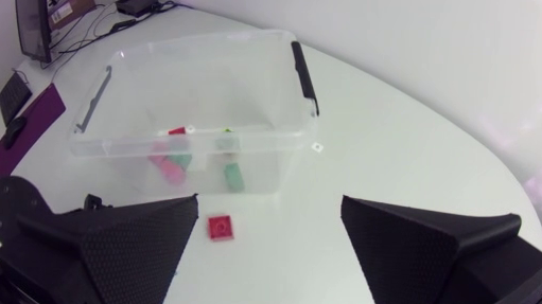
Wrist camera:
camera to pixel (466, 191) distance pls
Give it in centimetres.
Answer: about 35.3 centimetres
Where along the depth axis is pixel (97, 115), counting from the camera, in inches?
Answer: about 10.3 inches
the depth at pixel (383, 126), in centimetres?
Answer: about 43.8 centimetres
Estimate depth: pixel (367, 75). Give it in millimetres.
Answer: about 524 millimetres
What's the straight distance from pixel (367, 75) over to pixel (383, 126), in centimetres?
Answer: about 15.8 centimetres
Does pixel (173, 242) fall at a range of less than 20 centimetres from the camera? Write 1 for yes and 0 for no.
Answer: 1
